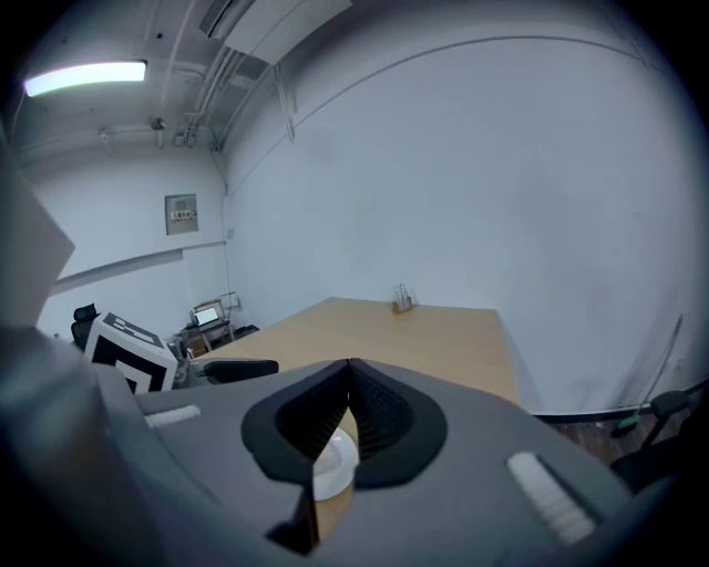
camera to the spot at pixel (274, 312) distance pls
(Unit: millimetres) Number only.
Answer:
1707
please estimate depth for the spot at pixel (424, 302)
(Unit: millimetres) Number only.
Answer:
789
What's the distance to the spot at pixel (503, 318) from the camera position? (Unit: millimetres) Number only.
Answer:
582
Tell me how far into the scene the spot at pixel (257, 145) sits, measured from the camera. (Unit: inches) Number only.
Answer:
50.1
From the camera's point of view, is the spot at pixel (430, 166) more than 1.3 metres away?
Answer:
No.
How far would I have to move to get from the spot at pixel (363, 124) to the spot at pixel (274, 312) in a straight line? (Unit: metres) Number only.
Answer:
1.808
